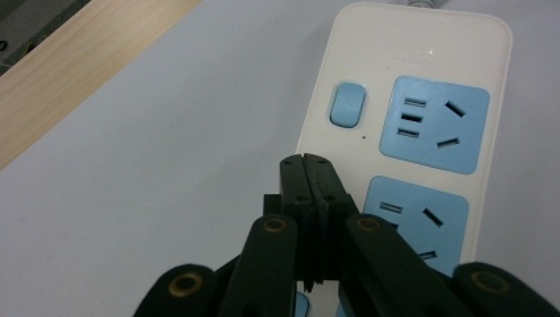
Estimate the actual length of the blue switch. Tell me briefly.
Roughly 1.8 centimeters at its longest.
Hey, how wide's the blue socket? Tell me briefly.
Probably around 3.5 centimeters.
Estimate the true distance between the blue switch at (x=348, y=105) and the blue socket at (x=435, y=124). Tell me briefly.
Best guess: 3.4 centimeters.
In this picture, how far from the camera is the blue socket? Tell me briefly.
10.9 centimeters, roughly.
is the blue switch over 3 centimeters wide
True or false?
false
